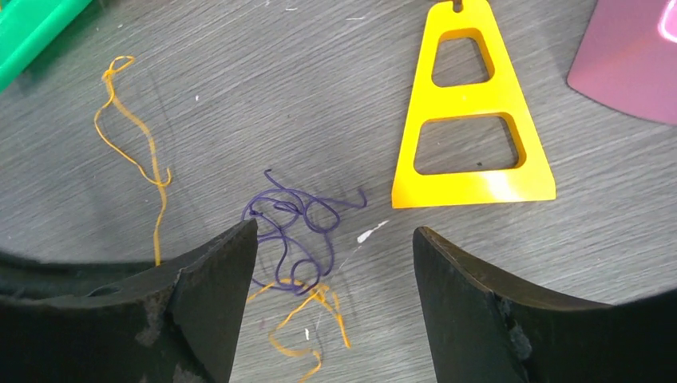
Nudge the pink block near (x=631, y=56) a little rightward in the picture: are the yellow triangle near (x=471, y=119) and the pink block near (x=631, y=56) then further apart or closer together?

Further apart.

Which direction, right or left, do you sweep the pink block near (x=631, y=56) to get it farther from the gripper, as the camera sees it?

Right.

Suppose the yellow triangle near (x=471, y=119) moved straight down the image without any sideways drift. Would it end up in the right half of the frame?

Yes.

